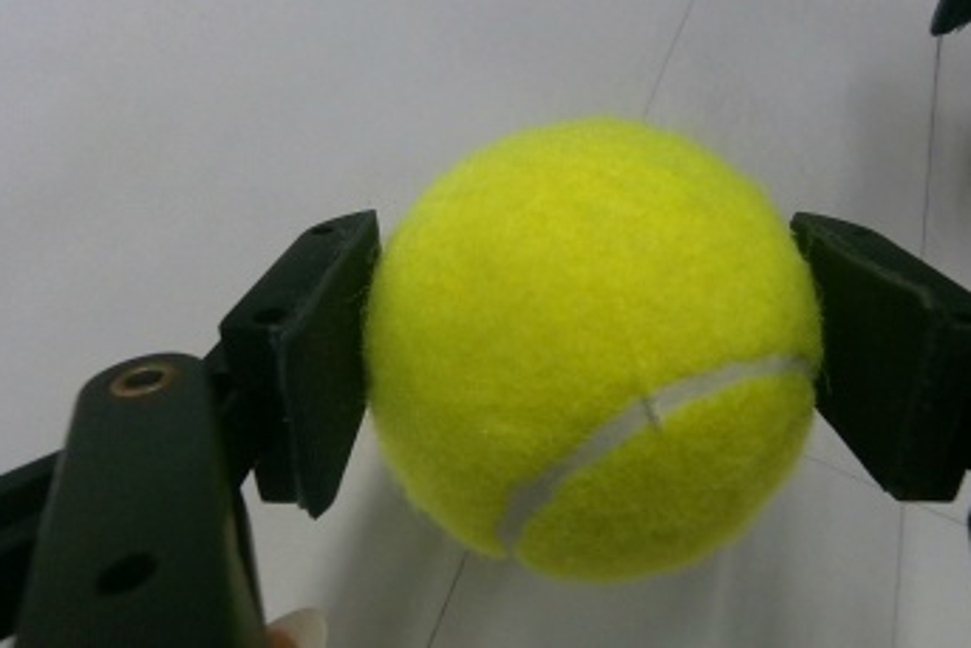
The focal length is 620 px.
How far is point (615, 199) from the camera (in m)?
0.061
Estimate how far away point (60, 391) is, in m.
0.121
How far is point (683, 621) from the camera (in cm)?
12.3
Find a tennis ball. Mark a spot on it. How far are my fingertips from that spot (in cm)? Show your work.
Where the fingertips would meet: pixel (570, 281), depth ≈ 10.8 cm
Tennis ball: pixel (590, 329), depth ≈ 5.7 cm
Forward = object depth - fingertip depth = 5.7 - 10.8 = -5.1 cm
Right of the fingertips ≈ 0.0 cm
Down from the fingertips ≈ 0.7 cm
Total distance = sqrt(forward^2 + right^2 + down^2) = sqrt((-5.1)^2 + 0.0^2 + 0.7^2) = 5.1 cm
